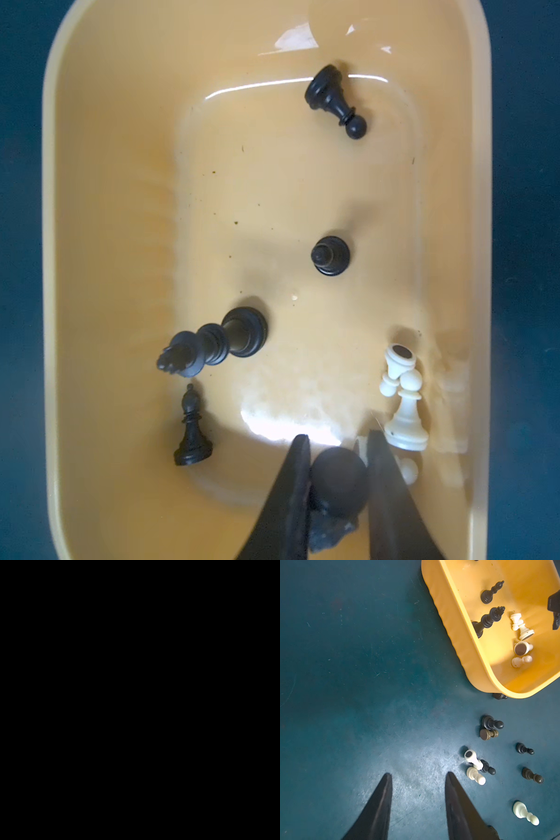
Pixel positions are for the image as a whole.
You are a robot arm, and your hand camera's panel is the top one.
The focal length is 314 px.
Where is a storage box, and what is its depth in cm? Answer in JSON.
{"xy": [107, 243], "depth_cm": 14.3}
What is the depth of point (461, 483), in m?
0.11
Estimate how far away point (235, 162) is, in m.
0.18
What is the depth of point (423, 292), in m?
0.17
